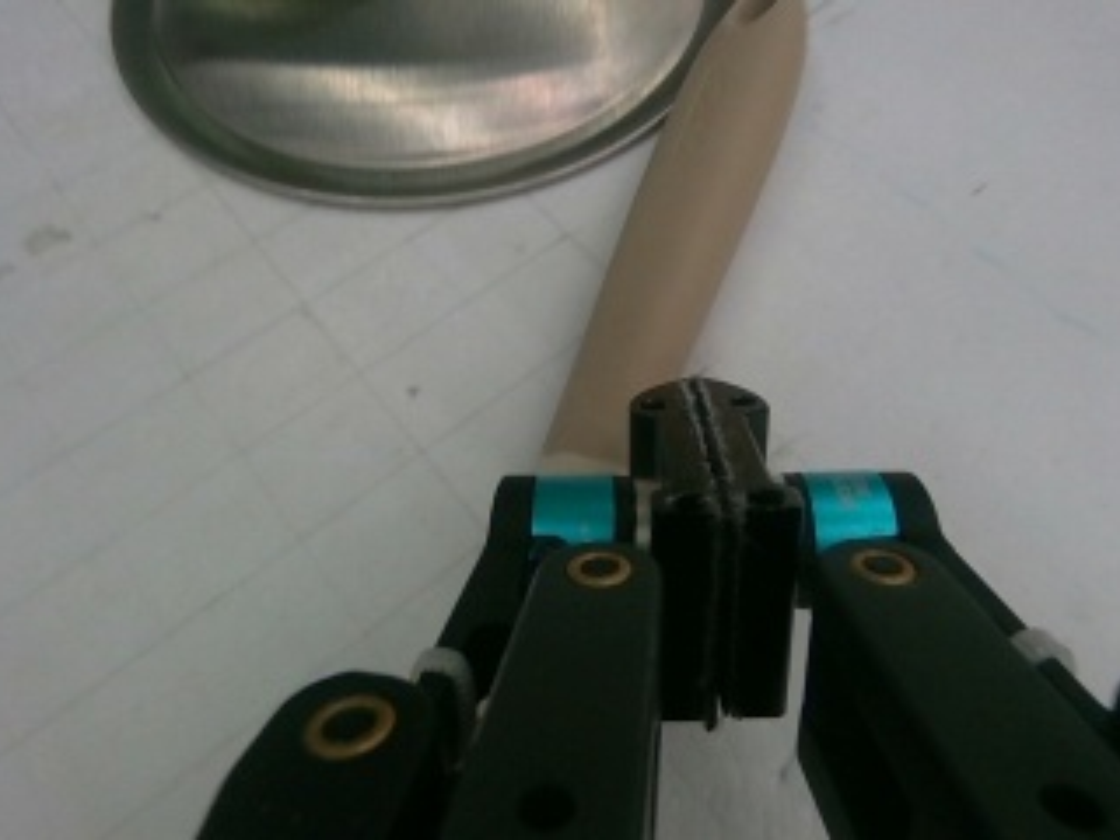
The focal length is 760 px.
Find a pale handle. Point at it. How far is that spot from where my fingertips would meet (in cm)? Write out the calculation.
Where the fingertips would meet: pixel (672, 463), depth ≈ 11.2 cm
Pale handle: pixel (733, 103), depth ≈ 13.8 cm
Forward = object depth - fingertip depth = 13.8 - 11.2 = 2.6 cm
Right of the fingertips ≈ 1.3 cm
Down from the fingertips ≈ -6.4 cm
Total distance = sqrt(forward^2 + right^2 + down^2) = sqrt(2.6^2 + 1.3^2 + (-6.4)^2) = 7.0 cm
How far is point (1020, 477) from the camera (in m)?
0.126
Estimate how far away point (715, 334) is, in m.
0.138
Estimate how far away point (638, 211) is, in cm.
13.5
